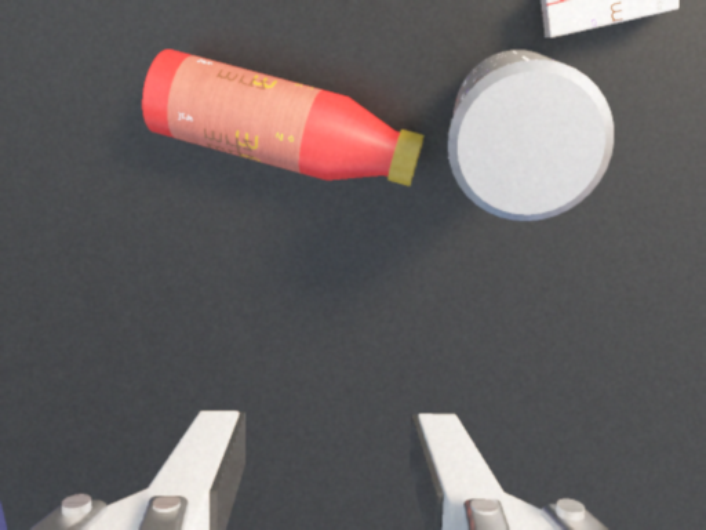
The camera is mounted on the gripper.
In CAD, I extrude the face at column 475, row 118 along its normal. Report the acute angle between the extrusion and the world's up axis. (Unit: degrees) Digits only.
0
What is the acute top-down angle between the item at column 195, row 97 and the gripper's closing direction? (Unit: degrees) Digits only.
11
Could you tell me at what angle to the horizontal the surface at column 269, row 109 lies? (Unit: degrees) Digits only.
26
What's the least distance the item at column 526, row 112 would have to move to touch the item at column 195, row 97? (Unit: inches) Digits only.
0.7
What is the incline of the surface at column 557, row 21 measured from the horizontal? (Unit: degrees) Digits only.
1
